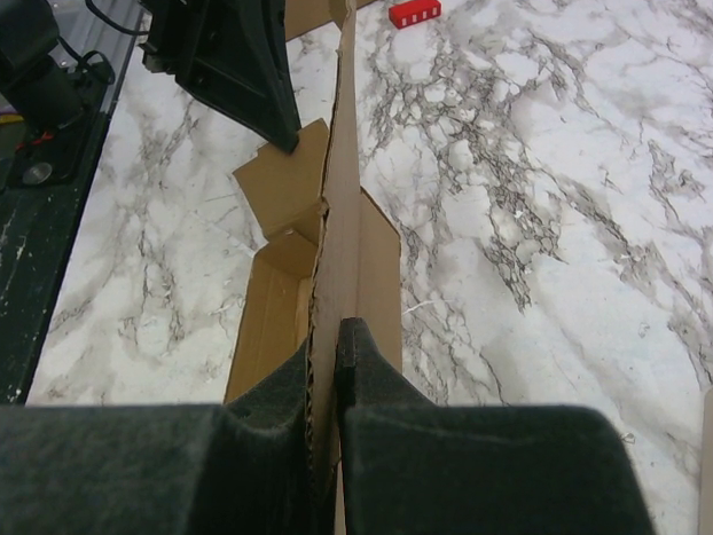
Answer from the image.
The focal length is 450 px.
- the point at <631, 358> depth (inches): 12
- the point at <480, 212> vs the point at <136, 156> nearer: point at <480, 212>
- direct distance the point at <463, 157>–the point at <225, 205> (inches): 9
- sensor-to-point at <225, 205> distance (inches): 16
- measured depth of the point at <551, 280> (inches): 13
